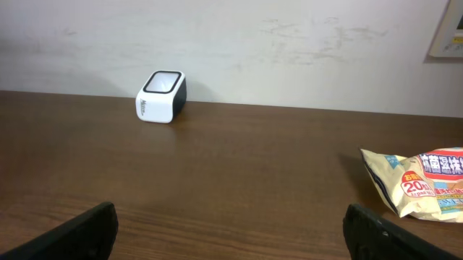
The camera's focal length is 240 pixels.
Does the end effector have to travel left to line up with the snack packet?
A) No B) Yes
A
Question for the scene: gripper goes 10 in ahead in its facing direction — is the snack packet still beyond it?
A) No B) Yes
A
